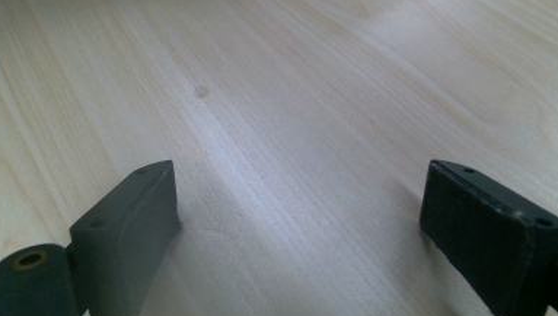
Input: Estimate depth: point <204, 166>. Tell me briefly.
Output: Its depth is about 11.2 cm.
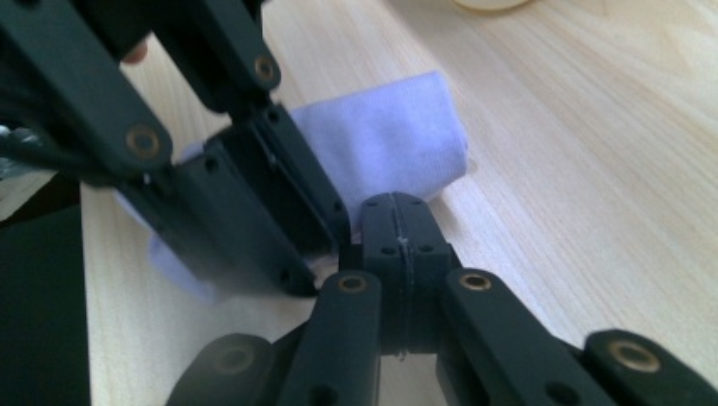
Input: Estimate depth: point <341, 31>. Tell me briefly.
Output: Its depth is about 17.8 cm.
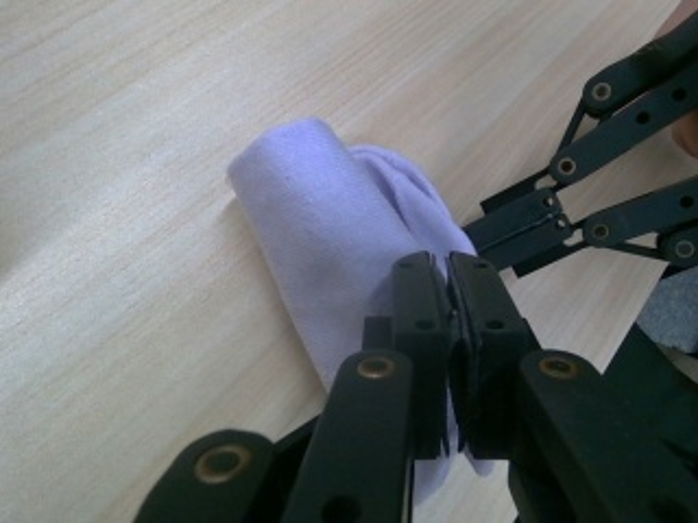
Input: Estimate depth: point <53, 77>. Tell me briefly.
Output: Its depth is about 13.4 cm.
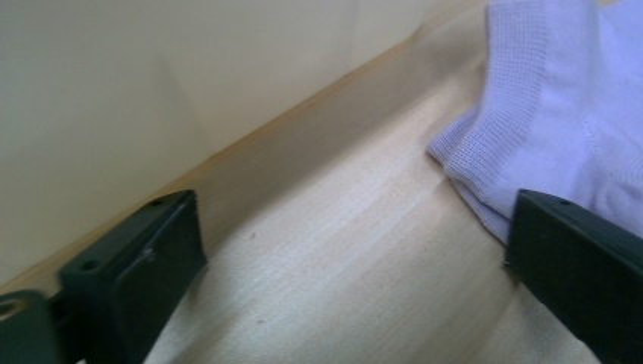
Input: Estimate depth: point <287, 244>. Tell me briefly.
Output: Its depth is about 9.9 cm.
